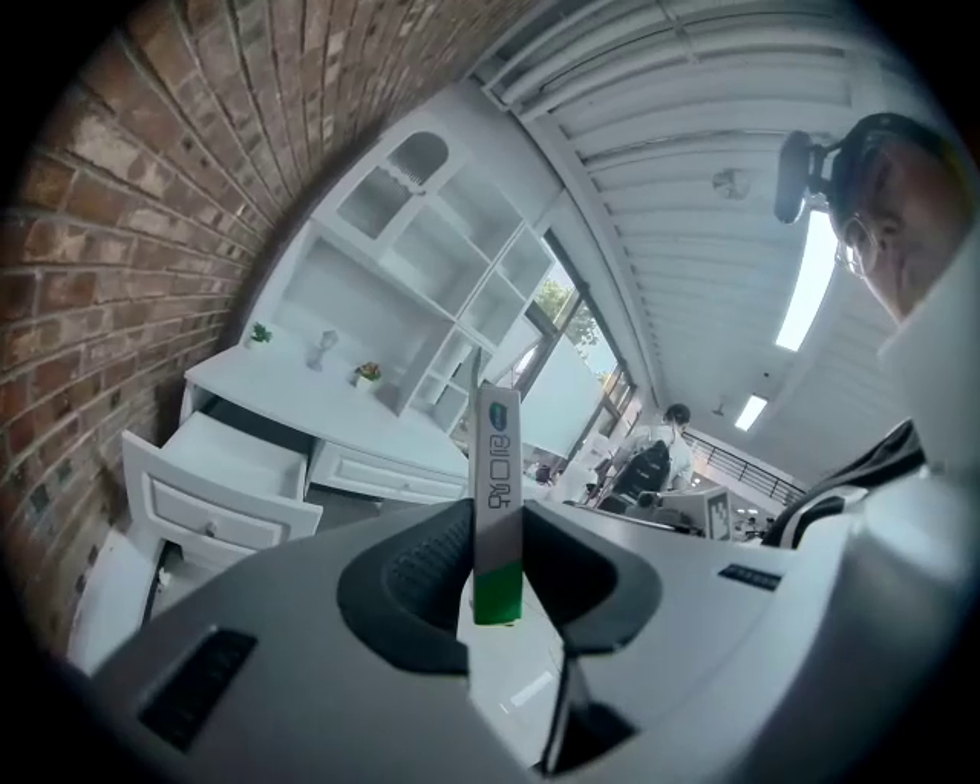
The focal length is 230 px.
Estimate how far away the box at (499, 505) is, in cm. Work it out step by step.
Actual span ≈ 2.2 cm
Edges: (473, 505), (521, 505)
Apparent span = 521 - 473 = 48 px
Depth = focal length × actual span / apparent span = 230 × 2.2 / 48 = 10.5 cm
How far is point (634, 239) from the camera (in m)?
1.708
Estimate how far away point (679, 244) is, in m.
1.442
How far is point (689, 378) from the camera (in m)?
2.990
